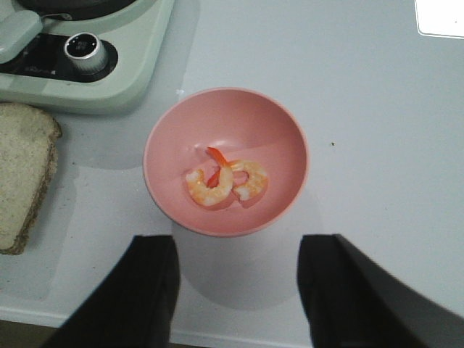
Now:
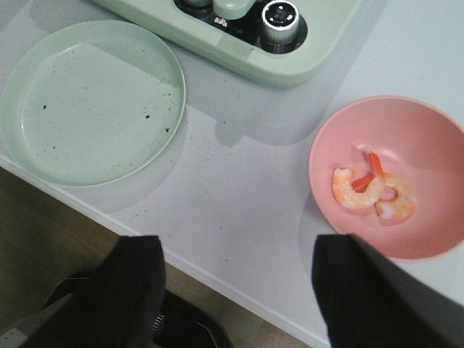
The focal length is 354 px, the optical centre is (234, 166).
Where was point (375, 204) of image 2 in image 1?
[231, 191]
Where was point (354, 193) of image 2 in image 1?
[209, 190]
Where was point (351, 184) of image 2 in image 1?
[206, 183]
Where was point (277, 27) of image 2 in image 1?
[83, 57]
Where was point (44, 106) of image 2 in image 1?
out of view
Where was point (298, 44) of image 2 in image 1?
[112, 67]
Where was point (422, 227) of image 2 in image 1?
[274, 196]
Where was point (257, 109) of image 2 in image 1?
[104, 141]
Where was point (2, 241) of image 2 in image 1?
out of view
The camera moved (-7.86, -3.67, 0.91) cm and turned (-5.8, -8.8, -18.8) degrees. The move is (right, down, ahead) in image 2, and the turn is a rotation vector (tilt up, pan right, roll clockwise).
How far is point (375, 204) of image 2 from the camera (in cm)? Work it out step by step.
In image 1: (231, 191)
Lens distortion: small
Without the rotation = (231, 191) rotated by (5.8, 8.8, 18.8) degrees = (283, 162)
Shift in x = 283 - 375 = -92 px
Pixels from centre = 283 - 234 = 49 px
Depth = (focal length * move right - pixels from centre * move ahead) / shift = (354 * (-7.86) - 49 * 0.91) / (-92) = (-2782.44 - 44.59) / (-92) = -2827.03 / (-92) = 30.7 cm
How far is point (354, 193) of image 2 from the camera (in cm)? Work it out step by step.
In image 1: (209, 190)
Lens distortion: small
Without the rotation = (209, 190) rotated by (5.8, 8.8, 18.8) degrees = (262, 154)
Shift in x = 262 - 354 = -92 px
Pixels from centre = 262 - 234 = 28 px
Depth = (focal length * move right - pixels from centre * move ahead) / shift = (354 * (-7.86) - 28 * 0.91) / (-92) = (-2782.44 - 25.48) / (-92) = -2807.92 / (-92) = 30.5 cm
